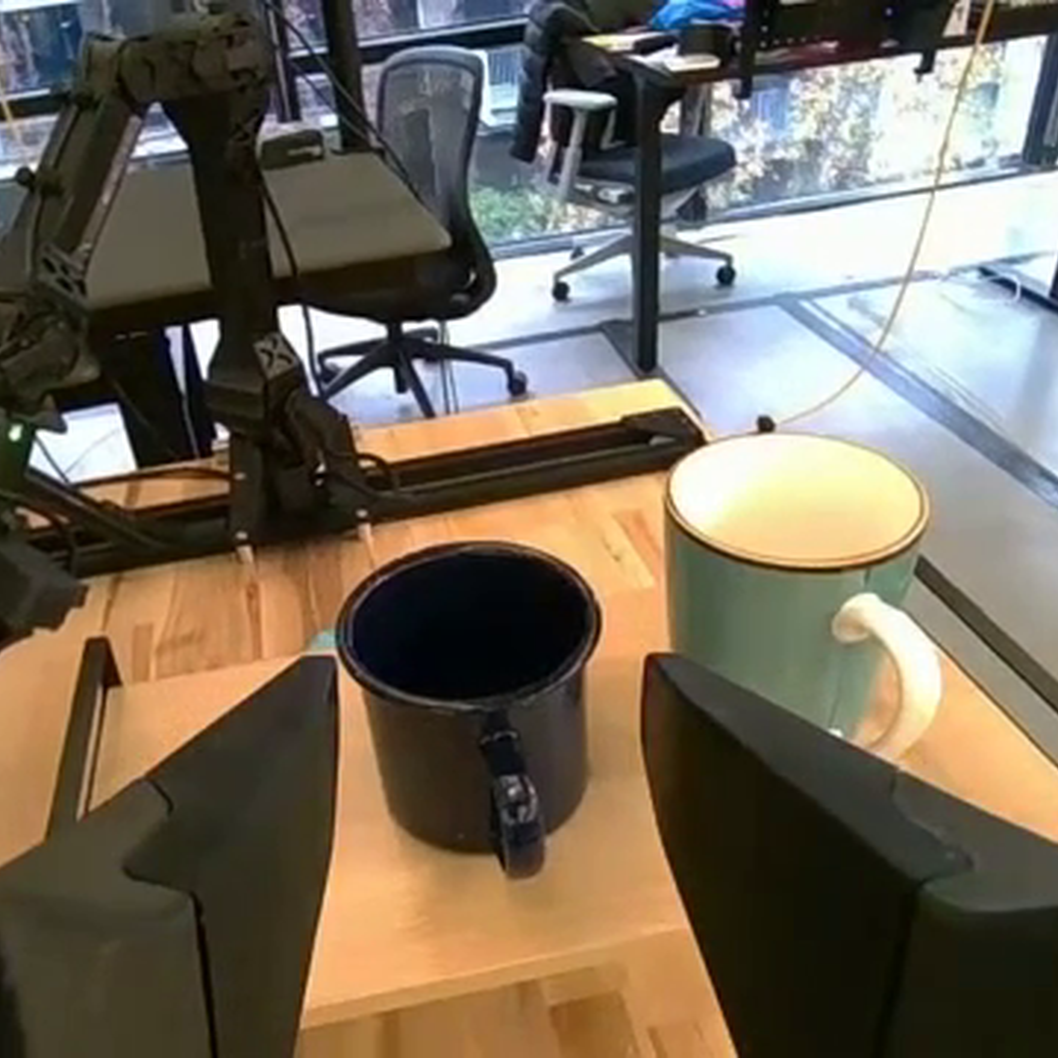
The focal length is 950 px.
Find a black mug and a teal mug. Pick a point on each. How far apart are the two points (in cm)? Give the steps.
Black mug: at (468, 627), depth ≈ 41.8 cm
Teal mug: at (794, 509), depth ≈ 35.4 cm
Offset in the image plane ≈ 12.8 cm
Depth offset = 41.8 - 35.4 = 6.4 cm
Straight-line distance = √(offset in the image plane² + depth offset²) = √(12.8² + 6.4²) = 14.3 cm
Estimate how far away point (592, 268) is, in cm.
384.6
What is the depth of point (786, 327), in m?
3.391
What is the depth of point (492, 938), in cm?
35.3
